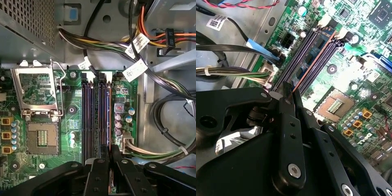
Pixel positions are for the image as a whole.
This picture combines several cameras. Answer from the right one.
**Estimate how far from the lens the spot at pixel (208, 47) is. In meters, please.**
Roughly 0.130 m.

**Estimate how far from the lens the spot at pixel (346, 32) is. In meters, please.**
Roughly 0.158 m.

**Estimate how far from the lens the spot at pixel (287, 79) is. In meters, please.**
Roughly 0.187 m.

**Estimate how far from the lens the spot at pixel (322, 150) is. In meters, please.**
Roughly 0.082 m.

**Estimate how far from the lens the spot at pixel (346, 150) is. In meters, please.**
Roughly 0.101 m.

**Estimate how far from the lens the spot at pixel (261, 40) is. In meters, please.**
Roughly 0.176 m.

